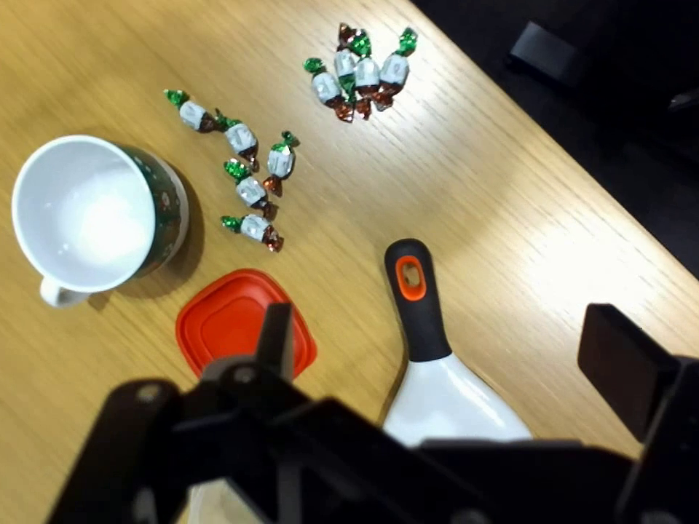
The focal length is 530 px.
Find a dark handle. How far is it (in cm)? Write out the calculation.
Pixel: (407, 259)
Edges: (403, 239), (429, 360)
Size in pixels = √((429 − 403)² + (360 − 239)²) = 124 px
Real size ≈ 10.6 cm
Depth = focal length × real size / size in pixels = 530 × 10.6 / 124 = 45.3 cm
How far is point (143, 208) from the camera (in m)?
0.474
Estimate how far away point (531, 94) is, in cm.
116.0
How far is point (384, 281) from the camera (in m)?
0.464
